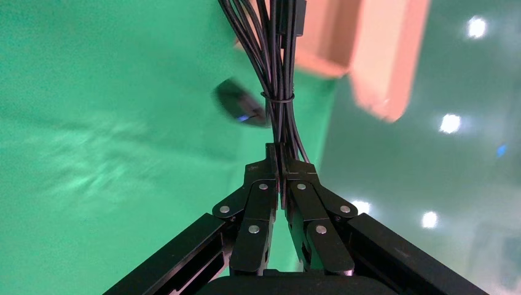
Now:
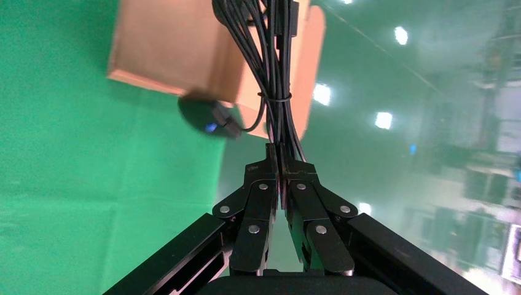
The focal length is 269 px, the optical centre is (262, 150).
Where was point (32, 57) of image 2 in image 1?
[181, 20]
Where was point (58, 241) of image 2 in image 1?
[190, 191]
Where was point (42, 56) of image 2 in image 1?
[188, 20]
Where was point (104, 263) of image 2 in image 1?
hidden
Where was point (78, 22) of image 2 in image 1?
out of view
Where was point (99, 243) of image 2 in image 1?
[222, 198]
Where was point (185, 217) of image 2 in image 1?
hidden
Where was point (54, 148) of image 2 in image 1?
[192, 104]
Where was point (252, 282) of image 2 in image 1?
on the gripper
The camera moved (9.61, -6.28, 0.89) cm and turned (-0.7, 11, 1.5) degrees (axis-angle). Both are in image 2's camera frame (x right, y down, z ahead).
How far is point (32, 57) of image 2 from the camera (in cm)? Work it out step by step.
Match in image 1: (181, 20)
Lens distortion: small
Without the rotation = (181, 20) rotated by (0.7, -11, -1.5) degrees = (116, 8)
Disparity in x = 116 - 32 = 84 px
Pixels from centre = 116 - 262 = -146 px
Depth = (focal length · move right - pixels from centre · move ahead) / disparity = (269 · 9.61 - (-146) · 0.89) / 84 = (2585.09 - (-129.94)) / 84 = 2715.03 / 84 = 32.3 cm
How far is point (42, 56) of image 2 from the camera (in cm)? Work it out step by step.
Match in image 1: (188, 20)
Lens distortion: small
Without the rotation = (188, 20) rotated by (0.7, -11, -1.5) degrees = (124, 8)
Disparity in x = 124 - 42 = 82 px
Pixels from centre = 124 - 262 = -138 px
Depth = (focal length · move right - pixels from centre · move ahead) / disparity = (269 · 9.61 - (-138) · 0.89) / 82 = (2585.09 - (-122.82)) / 82 = 2707.91 / 82 = 33.0 cm
